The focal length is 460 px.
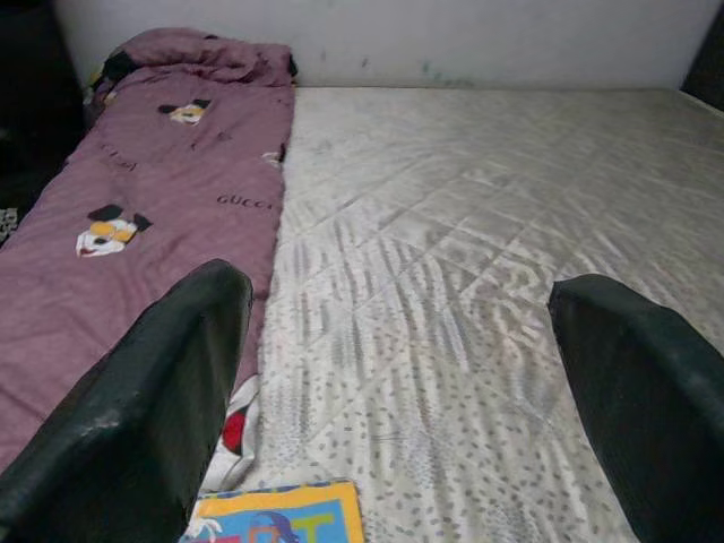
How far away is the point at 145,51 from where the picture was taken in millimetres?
1168

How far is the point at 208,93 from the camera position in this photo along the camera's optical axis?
114.9 centimetres

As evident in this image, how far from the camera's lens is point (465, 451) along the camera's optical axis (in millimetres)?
502

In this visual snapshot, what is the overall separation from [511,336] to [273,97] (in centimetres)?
85.0

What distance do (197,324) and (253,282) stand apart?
595mm

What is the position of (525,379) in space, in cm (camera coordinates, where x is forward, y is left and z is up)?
(57.9, -20.4, -14.2)

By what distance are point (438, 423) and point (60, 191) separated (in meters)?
0.763

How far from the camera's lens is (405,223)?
0.827 m

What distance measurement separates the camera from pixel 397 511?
17.81 inches

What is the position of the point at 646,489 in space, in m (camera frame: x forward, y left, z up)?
(0.072, -0.044, -0.035)

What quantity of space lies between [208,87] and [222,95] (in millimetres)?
56

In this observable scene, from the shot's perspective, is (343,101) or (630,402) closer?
(630,402)

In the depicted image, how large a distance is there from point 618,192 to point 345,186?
0.566 metres

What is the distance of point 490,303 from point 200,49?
3.257ft

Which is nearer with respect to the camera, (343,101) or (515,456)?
(515,456)

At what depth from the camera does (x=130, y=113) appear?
1.050 meters

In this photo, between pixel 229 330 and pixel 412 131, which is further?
pixel 412 131

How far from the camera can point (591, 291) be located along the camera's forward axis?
9.0 cm

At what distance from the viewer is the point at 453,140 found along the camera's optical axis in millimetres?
1100

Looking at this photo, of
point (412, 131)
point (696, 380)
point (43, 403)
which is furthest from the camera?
point (412, 131)

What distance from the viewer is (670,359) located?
0.219 feet

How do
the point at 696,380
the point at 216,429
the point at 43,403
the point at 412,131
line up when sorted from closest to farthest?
1. the point at 696,380
2. the point at 216,429
3. the point at 43,403
4. the point at 412,131

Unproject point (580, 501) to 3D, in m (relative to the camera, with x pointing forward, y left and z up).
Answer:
(0.466, -0.220, -0.238)
